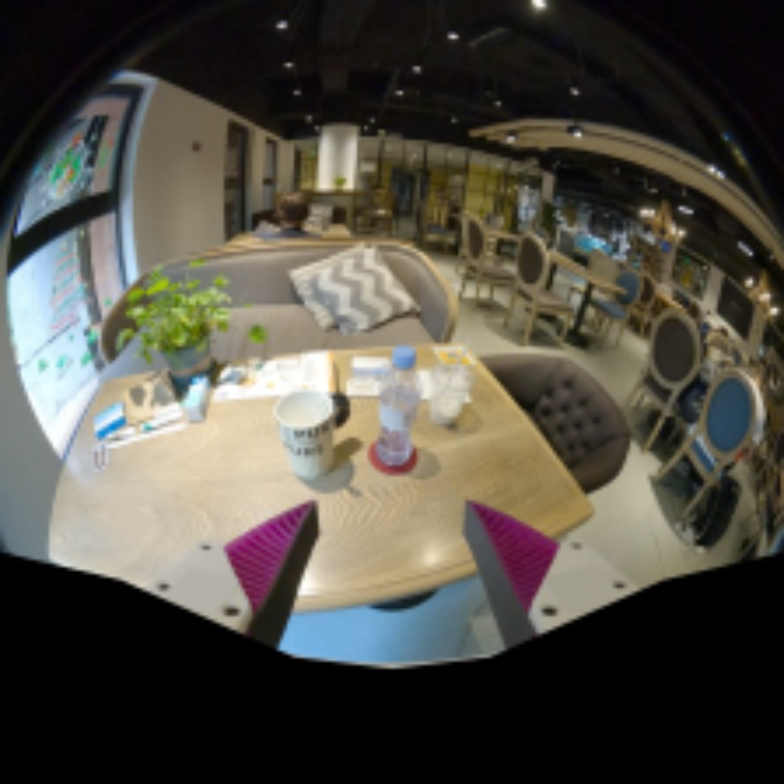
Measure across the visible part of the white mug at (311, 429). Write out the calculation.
True size ≈ 13.8 cm
Edge pixels: (311, 393), (311, 477)
Size in the image = 477 - 393 = 84 px
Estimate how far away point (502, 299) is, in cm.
357.4
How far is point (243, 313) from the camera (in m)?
1.417
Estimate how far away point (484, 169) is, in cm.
498.7
